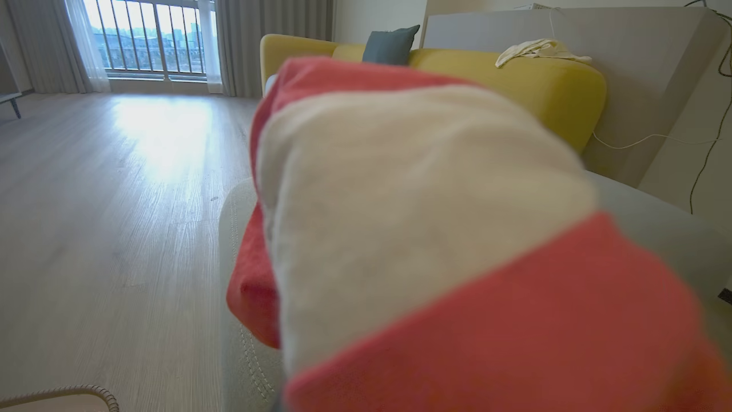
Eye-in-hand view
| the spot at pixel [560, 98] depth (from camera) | 95.5 cm |
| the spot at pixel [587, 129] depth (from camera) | 103.0 cm |
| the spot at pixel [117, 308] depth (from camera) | 66.9 cm |
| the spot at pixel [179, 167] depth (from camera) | 140.8 cm |
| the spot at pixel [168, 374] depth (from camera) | 55.1 cm |
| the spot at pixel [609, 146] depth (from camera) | 104.0 cm |
